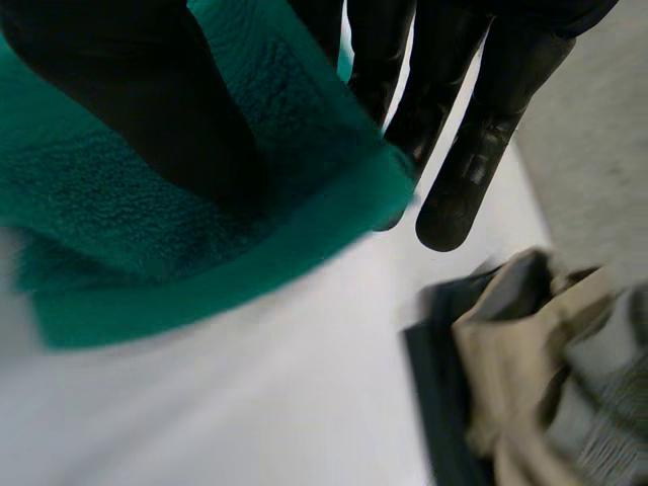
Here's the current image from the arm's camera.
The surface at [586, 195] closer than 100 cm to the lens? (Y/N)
Y
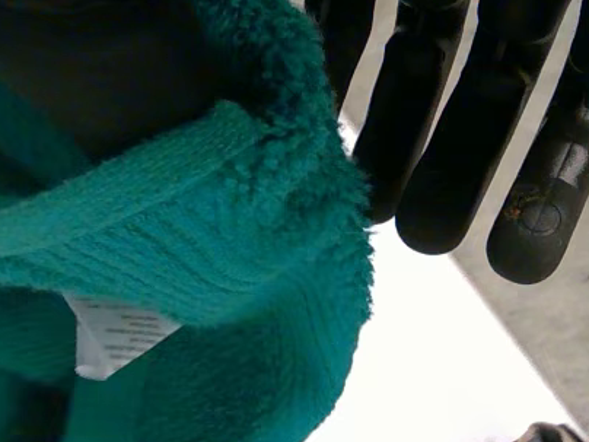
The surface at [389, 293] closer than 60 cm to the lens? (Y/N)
Y
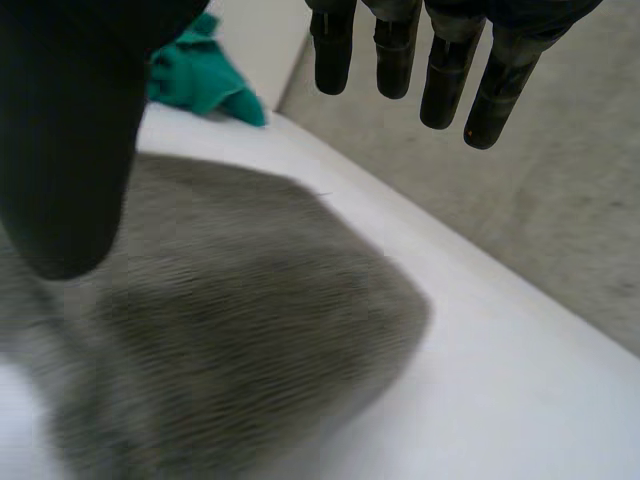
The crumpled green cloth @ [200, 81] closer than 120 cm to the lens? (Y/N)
Y
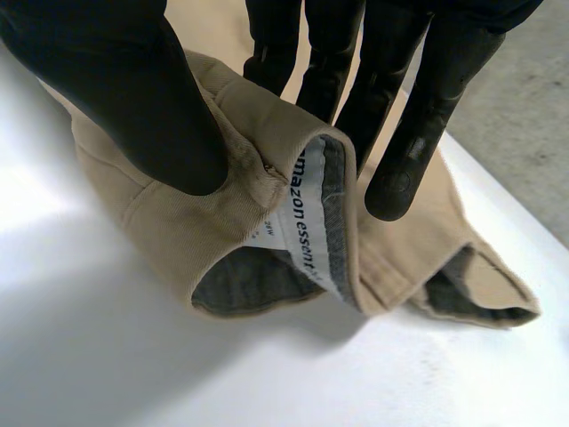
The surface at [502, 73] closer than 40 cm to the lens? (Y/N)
N
